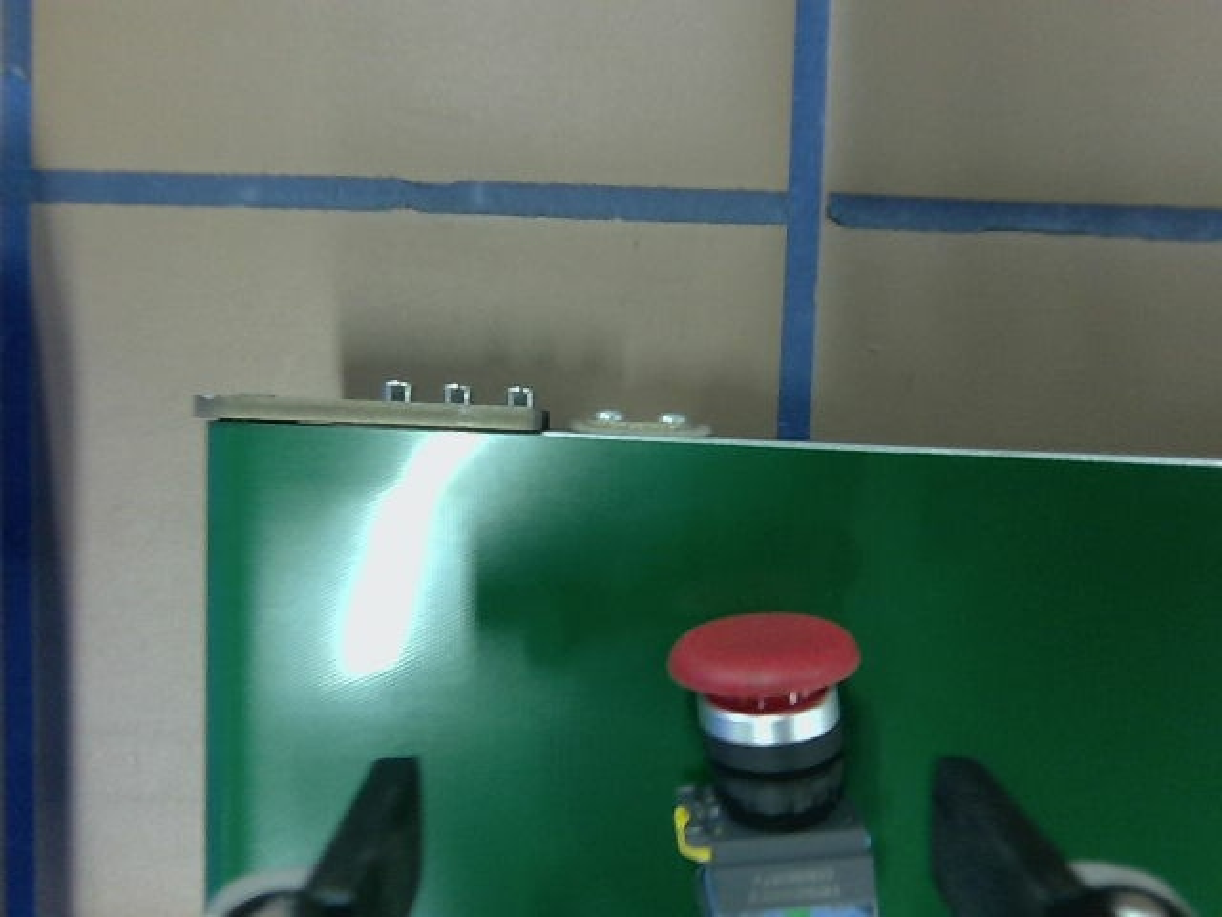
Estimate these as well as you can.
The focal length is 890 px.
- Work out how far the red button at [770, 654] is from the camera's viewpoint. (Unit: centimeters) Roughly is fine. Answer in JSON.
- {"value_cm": 20}
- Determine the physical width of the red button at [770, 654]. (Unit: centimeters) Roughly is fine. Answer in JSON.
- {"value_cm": 2}
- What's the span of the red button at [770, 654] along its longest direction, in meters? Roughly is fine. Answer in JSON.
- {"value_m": 0.04}
